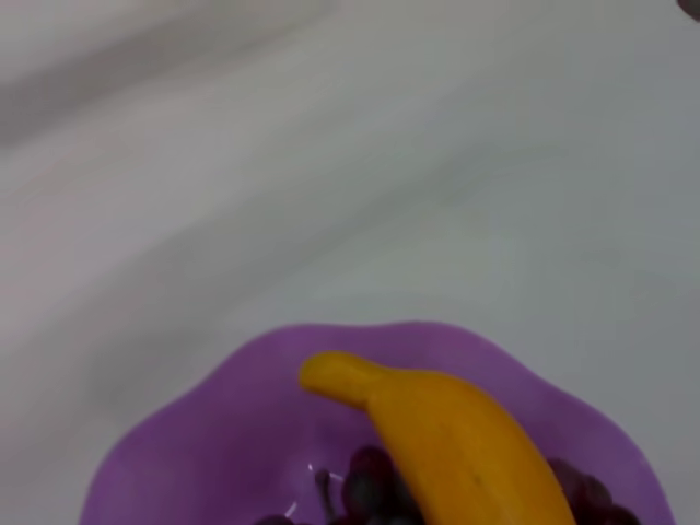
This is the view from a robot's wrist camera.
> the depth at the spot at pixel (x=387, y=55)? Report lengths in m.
approx. 0.456 m
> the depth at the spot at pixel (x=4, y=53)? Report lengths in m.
approx. 0.458 m
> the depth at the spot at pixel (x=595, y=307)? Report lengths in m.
approx. 0.343 m
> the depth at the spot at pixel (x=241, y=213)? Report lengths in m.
approx. 0.378 m
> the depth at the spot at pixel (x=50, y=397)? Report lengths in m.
approx. 0.316 m
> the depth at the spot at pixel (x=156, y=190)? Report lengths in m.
approx. 0.388 m
